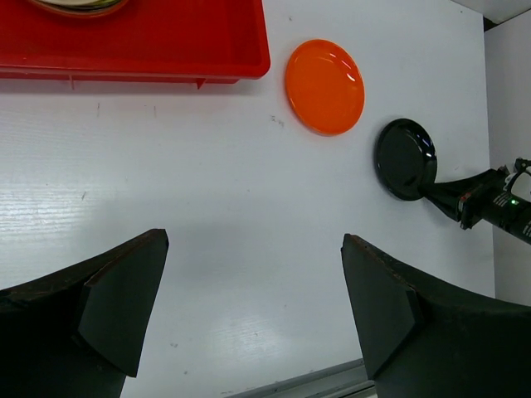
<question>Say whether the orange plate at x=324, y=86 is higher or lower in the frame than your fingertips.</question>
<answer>Higher.</answer>
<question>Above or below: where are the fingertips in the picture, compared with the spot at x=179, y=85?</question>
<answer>Below.</answer>
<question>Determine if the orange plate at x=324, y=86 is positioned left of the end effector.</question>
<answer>No.</answer>
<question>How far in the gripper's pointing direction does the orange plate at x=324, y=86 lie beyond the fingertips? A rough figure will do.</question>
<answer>Around 39 cm.</answer>
